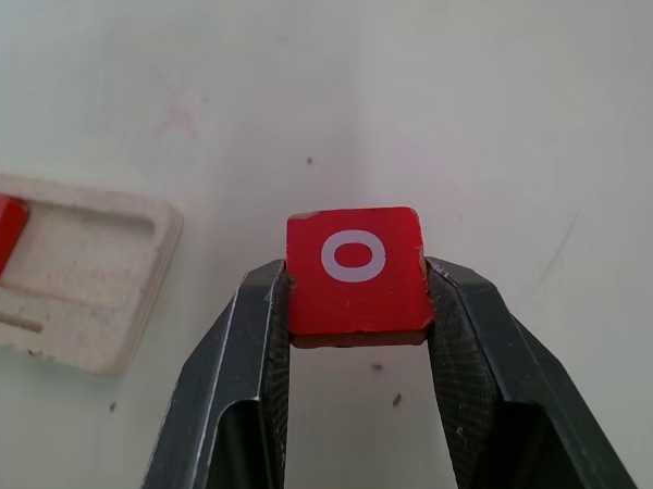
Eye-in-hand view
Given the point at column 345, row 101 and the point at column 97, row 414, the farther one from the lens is the point at column 345, row 101.
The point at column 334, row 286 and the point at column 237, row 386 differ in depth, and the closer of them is the point at column 237, row 386.
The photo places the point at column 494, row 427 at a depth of 6.1 cm.
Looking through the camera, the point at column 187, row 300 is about 14.1 cm away.
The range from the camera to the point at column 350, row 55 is 17.0 cm.
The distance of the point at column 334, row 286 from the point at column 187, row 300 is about 6.8 cm.
